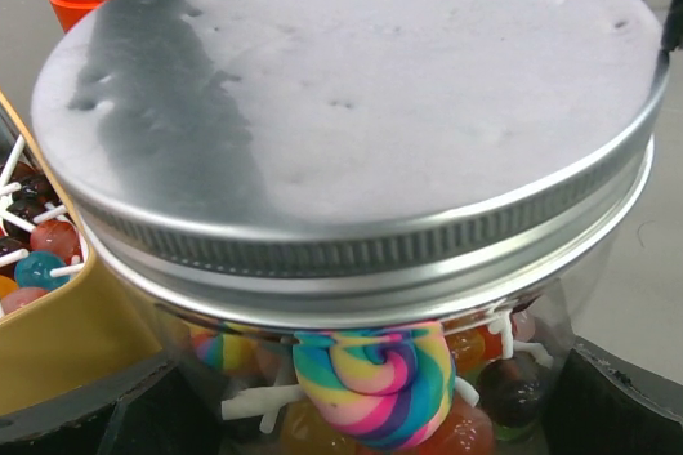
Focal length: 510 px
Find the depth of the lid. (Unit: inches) 2.1 in.
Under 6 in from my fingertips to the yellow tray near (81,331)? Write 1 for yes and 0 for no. 1
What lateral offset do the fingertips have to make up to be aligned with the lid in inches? 0.4 in left.
